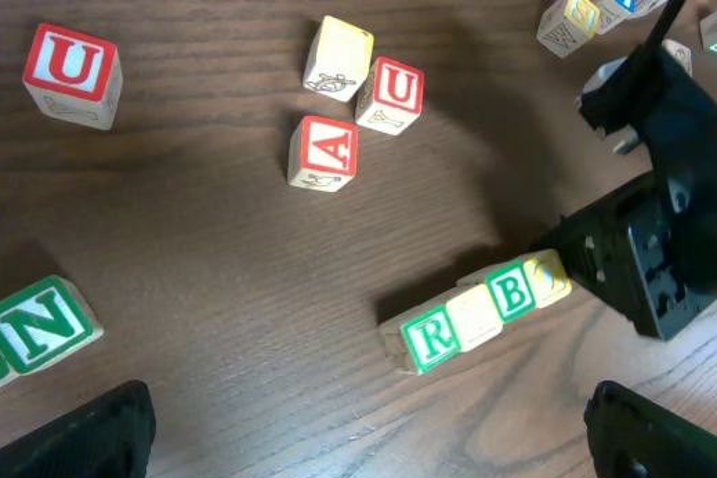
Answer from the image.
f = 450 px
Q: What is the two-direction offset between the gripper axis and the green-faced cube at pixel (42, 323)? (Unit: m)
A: left by 0.126 m, down by 0.030 m
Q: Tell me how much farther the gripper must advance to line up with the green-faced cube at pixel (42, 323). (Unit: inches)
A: 2.8 in
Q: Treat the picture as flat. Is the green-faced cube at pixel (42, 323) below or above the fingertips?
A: above
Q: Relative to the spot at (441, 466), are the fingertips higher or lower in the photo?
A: higher
